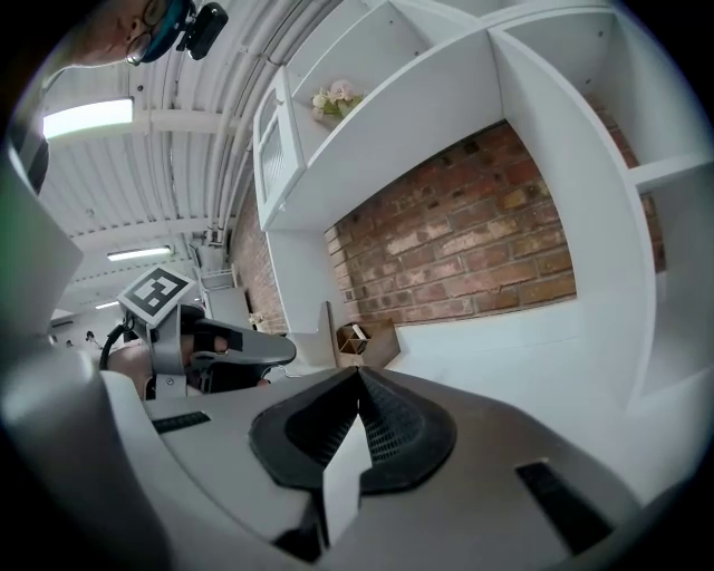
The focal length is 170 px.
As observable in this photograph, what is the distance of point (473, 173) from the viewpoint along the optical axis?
348 mm

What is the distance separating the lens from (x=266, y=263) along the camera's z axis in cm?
145.9

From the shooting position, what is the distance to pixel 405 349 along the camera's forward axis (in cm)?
49.0

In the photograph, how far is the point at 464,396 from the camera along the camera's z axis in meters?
0.06

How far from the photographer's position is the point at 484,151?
31.1 cm

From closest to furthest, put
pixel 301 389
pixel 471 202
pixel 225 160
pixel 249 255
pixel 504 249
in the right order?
pixel 301 389 < pixel 504 249 < pixel 471 202 < pixel 225 160 < pixel 249 255

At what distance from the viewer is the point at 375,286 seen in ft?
2.10

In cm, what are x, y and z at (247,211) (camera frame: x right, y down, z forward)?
(-138.8, -90.8, 177.8)

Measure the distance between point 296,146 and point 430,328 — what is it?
568mm

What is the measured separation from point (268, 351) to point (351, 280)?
58.3 centimetres

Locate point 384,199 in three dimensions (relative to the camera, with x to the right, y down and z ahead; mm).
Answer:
(89, -297, 547)

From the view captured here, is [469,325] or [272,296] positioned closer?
[469,325]

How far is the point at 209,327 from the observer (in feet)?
0.41

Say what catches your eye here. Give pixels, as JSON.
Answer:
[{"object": "blade", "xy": [329, 329]}]

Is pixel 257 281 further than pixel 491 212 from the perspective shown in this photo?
Yes

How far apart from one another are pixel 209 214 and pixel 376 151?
8.805ft

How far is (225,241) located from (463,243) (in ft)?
12.50

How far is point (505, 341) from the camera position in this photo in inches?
11.87
